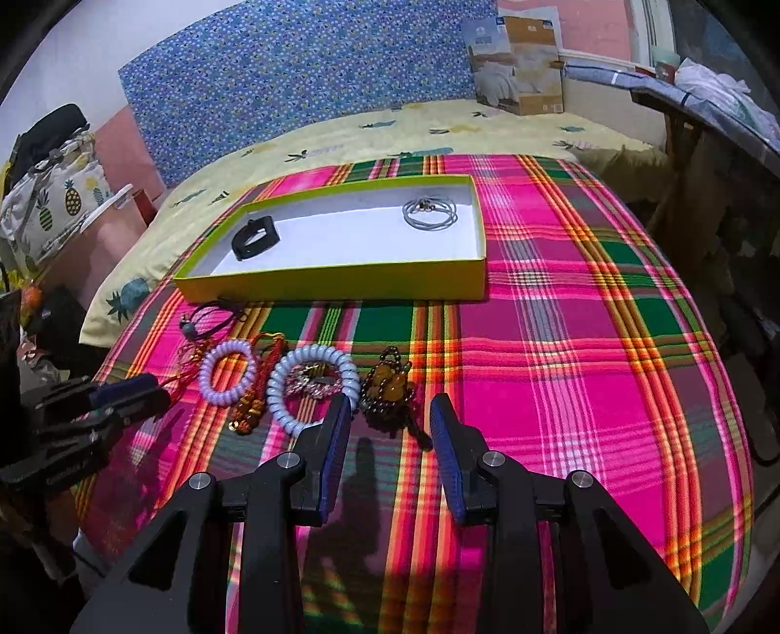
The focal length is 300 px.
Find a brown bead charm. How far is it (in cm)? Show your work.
Location: (390, 386)
Opposite edges: (361, 410), (413, 397)
Size in the image = √((413 - 361)² + (410 - 397)²) = 54 px
True size ≈ 2.6 cm
Depth = focal length · true size / size in the image = 300 · 2.6 / 54 = 14.4 cm
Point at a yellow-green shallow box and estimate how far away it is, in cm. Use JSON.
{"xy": [332, 283], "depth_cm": 20.2}
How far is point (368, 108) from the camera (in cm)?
119.4
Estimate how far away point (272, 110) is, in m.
1.077
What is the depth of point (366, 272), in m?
0.190
